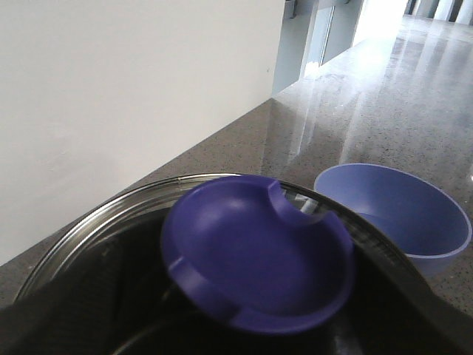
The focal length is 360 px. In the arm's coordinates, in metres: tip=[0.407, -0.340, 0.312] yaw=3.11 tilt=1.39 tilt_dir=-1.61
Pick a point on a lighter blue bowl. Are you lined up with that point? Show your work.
Lighter blue bowl: at (419, 217)
Where the gripper would land if it went straight down: (235, 266)
Error right in the picture ≈ 0.216 m
Error up in the picture ≈ 0.234 m
Picture right, in the arm's axes = (cos(yaw), sin(yaw)) = (cos(3.11), sin(3.11)) = (-1.000, 0.032)
Picture up, in the arm's axes = (-sin(yaw), cos(yaw)) = (-0.032, -1.000)
Move = error right × picture right + error up × picture up = 0.216 × (-1.000, 0.032) + 0.234 × (-0.032, -1.000) = (-0.223, -0.227) m
Goal = tip + move = (0.407, -0.340) + (-0.223, -0.227) = (0.184, -0.567) m
Length of the move = √((-0.223)² + (-0.227)²) = 0.318 m
Lined up (within 0.02 m)? 0.318 ≥ 0.02, so no
